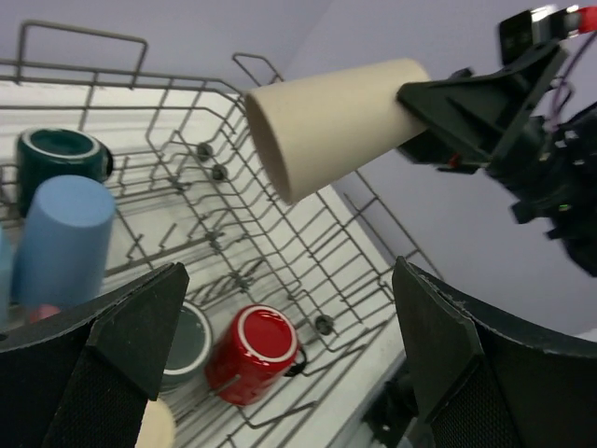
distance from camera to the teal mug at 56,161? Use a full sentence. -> The range from the camera to the teal mug at 56,161 is 14.4 inches.
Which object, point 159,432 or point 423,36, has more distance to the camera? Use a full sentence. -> From the camera's viewpoint, the farther of point 159,432 and point 423,36 is point 423,36.
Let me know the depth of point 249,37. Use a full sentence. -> From where the picture was taken, point 249,37 is about 32.3 inches away.
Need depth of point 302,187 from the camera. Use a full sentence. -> In this image, the depth of point 302,187 is roughly 9.7 inches.
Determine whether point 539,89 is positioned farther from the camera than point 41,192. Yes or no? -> No
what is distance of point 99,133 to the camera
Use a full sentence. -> Point 99,133 has a depth from the camera of 22.4 inches.
